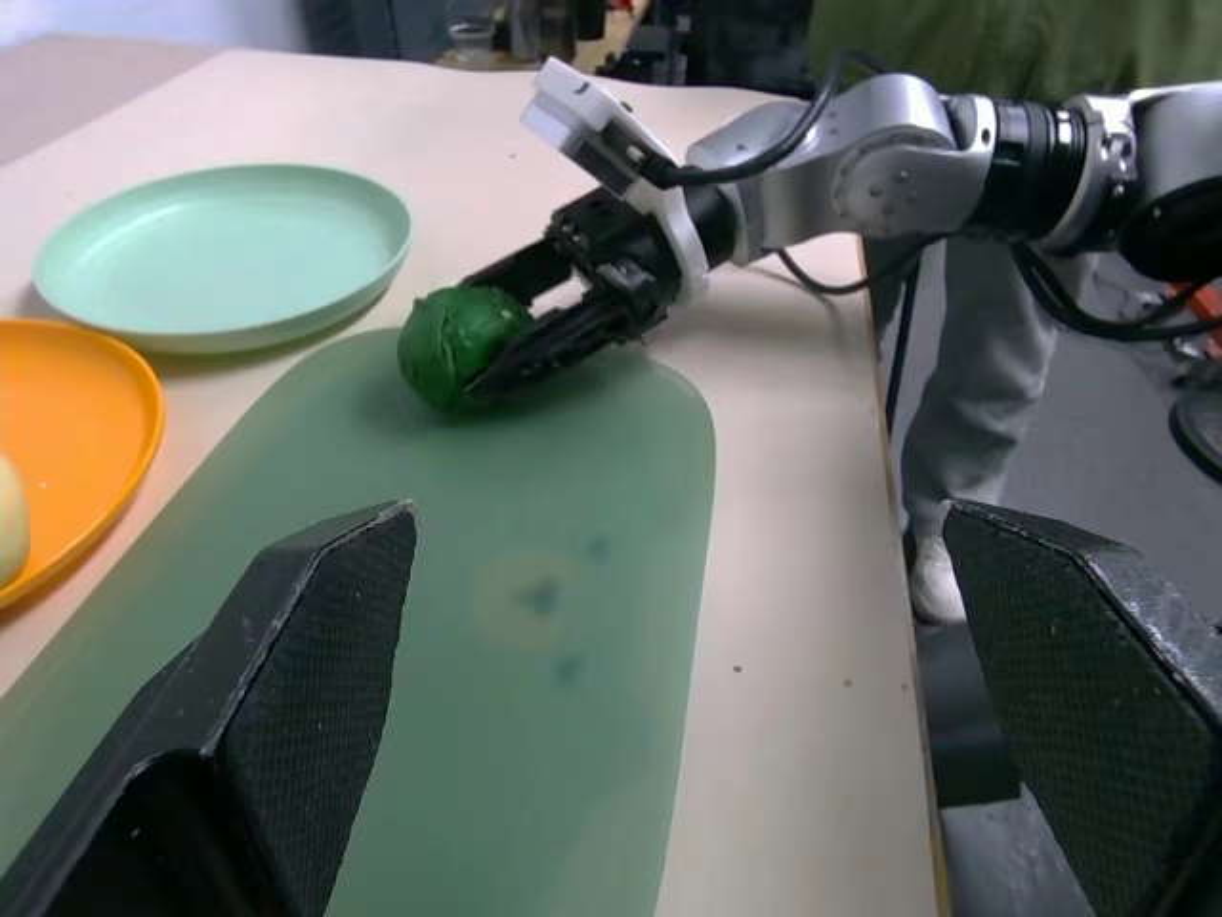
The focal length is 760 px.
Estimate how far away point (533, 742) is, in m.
0.230
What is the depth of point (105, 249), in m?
0.426
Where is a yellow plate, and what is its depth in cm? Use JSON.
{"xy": [83, 402], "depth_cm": 33.4}
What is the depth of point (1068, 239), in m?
0.341
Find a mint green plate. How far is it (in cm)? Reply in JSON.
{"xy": [243, 256], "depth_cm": 43.6}
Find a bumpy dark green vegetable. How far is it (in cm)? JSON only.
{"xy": [461, 325], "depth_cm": 31.5}
